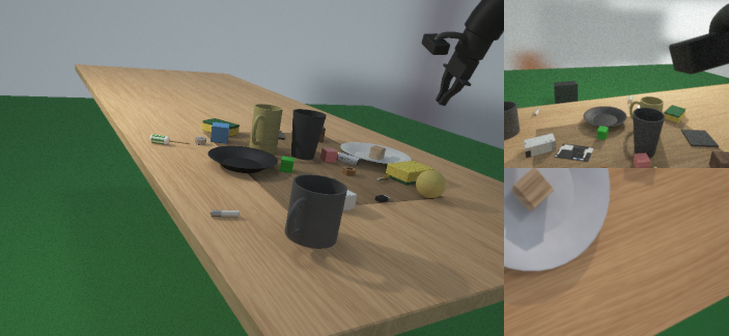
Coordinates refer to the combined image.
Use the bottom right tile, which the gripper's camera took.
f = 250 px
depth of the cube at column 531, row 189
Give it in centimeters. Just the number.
23.7
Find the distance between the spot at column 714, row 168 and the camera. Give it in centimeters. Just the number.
39.4
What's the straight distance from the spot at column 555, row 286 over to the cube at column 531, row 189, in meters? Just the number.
0.113
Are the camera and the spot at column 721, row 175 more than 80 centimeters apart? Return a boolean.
False
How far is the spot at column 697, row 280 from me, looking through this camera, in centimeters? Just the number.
39.1
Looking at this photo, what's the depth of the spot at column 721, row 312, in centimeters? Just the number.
155.8
